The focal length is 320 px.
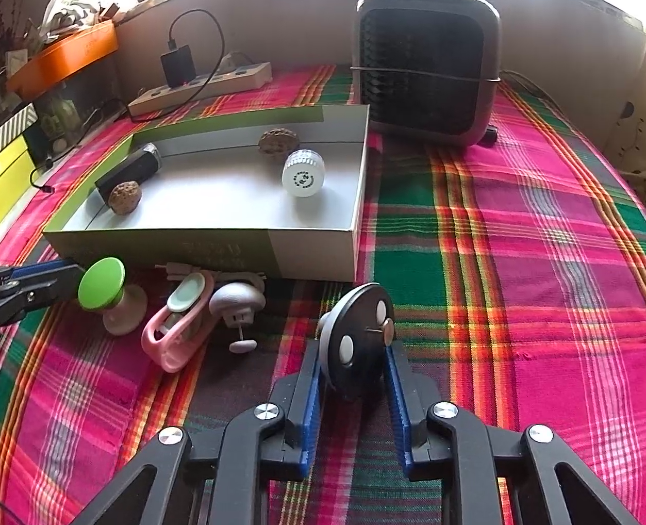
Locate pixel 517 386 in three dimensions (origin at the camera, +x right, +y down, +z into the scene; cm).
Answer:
(8.3, 5.4, 11.1)

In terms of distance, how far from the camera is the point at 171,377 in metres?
0.134

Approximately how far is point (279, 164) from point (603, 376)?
0.843ft

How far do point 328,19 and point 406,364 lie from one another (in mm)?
536

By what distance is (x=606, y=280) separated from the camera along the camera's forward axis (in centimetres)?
13.7

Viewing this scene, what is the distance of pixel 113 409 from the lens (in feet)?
0.402

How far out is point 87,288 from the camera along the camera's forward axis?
0.448 ft

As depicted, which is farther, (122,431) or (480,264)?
(480,264)

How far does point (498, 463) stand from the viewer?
5.8 cm

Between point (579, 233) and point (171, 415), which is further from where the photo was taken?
point (579, 233)

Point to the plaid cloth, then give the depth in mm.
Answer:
(534, 259), 155 mm

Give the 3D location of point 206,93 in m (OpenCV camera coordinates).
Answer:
(-0.184, -0.260, 0.418)

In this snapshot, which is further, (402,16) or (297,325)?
(402,16)

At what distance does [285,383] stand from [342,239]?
0.067 metres

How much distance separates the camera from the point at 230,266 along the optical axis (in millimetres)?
161

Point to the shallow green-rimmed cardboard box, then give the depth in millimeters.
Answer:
(209, 247), 152 millimeters

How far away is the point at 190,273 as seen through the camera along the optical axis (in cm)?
15.7

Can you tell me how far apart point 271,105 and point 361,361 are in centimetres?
33.7

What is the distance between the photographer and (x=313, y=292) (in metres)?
0.157
